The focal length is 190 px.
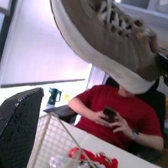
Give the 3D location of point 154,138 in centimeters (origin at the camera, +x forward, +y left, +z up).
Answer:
(104.9, -40.0, -30.6)

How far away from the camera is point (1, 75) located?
1.093 m

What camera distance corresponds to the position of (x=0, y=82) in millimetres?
1110

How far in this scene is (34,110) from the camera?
0.296 feet

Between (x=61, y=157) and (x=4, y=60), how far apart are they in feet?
2.368

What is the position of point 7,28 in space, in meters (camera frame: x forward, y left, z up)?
(1.035, 0.425, 0.306)

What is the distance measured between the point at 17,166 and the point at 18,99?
0.084ft

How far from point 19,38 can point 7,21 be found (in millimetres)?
124

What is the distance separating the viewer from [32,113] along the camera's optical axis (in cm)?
8.7

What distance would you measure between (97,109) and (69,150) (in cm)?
54.8

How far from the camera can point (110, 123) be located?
3.283 feet

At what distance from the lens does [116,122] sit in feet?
3.212

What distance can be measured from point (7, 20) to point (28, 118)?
1.083m

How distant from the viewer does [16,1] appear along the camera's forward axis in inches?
39.81

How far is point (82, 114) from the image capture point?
117.1 cm

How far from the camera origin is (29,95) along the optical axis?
8.5 cm

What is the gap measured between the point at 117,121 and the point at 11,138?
0.948 m

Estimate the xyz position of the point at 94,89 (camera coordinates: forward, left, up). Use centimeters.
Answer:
(127.1, -6.9, -4.1)
